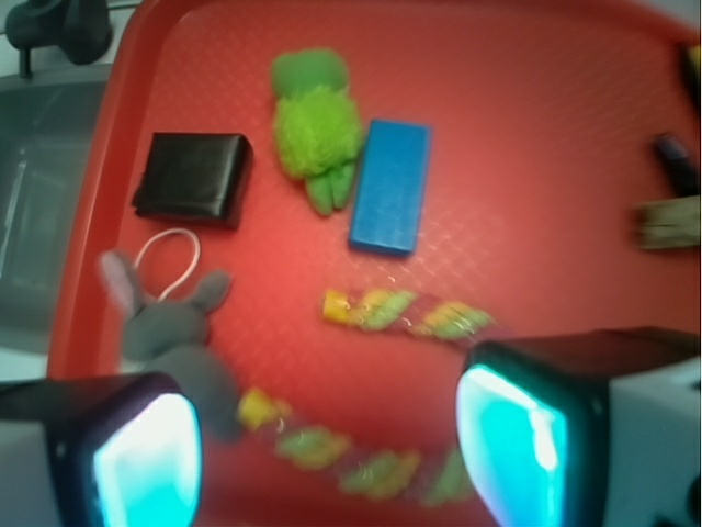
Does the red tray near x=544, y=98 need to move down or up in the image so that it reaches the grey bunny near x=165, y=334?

down

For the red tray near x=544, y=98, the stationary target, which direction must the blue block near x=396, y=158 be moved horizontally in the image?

right

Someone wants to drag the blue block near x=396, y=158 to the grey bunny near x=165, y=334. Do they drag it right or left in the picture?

left

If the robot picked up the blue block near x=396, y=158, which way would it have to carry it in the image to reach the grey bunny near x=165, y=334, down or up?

down

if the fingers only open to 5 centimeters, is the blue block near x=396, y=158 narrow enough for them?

yes

